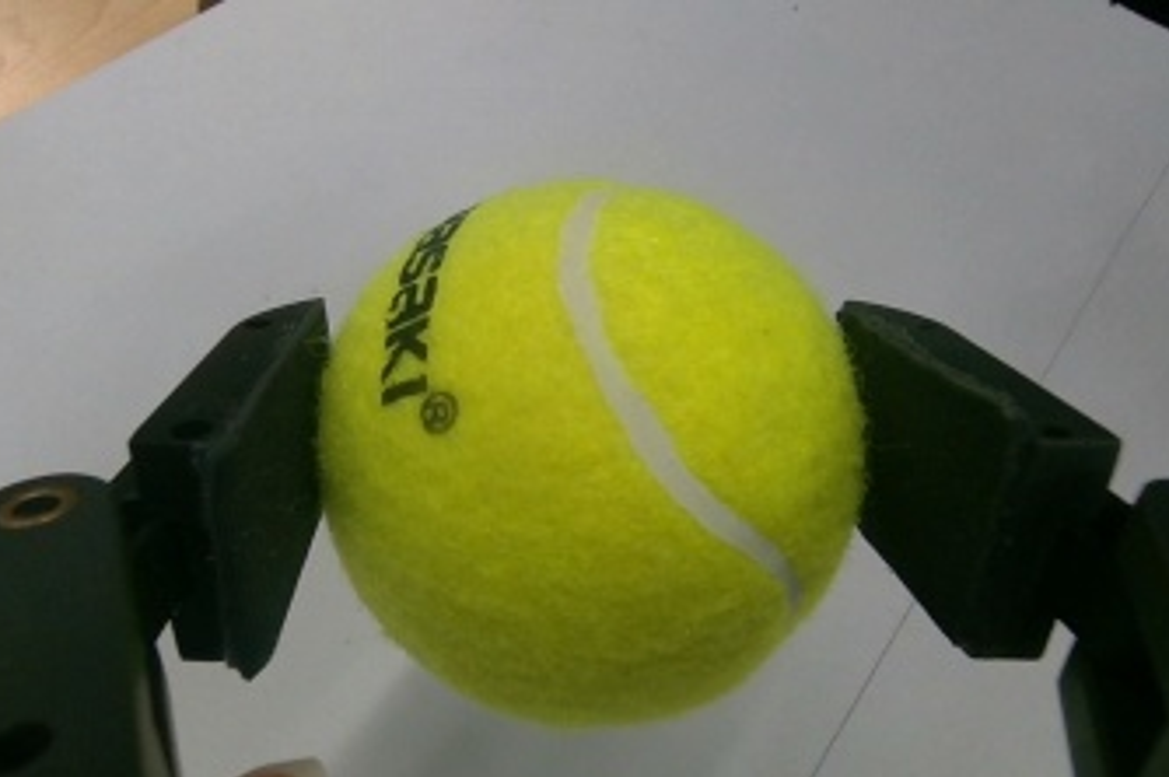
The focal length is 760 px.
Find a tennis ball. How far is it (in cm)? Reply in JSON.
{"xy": [589, 411], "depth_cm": 6.3}
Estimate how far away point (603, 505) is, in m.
0.064
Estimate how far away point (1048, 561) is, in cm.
7.6
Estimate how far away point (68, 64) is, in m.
0.289
